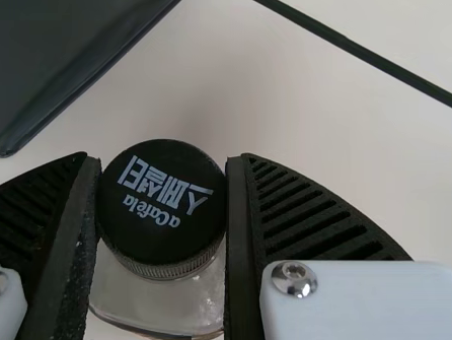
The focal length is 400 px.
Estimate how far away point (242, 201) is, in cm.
10.3
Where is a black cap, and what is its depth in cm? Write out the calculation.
Position in the image: (161, 194)
Edges: (161, 140), (161, 278)
Size in the image = 278 - 140 = 138 px
True size ≈ 4.0 cm
Depth = focal length × true size / size in the image = 400 × 4.0 / 138 = 11.6 cm
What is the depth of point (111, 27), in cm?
33.1
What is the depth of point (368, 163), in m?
0.325
